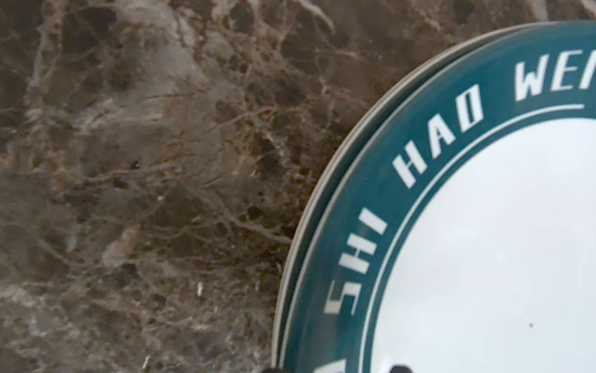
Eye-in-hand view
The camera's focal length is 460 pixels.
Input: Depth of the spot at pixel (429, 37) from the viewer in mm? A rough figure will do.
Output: 145
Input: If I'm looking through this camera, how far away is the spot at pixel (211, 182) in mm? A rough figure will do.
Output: 137
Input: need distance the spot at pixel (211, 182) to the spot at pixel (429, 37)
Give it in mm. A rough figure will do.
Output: 82
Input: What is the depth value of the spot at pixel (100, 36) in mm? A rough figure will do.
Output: 129
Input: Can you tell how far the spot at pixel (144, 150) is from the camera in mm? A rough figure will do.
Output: 133
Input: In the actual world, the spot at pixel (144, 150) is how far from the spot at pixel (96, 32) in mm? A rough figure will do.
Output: 33
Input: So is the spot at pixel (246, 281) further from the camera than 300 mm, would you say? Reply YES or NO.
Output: NO.
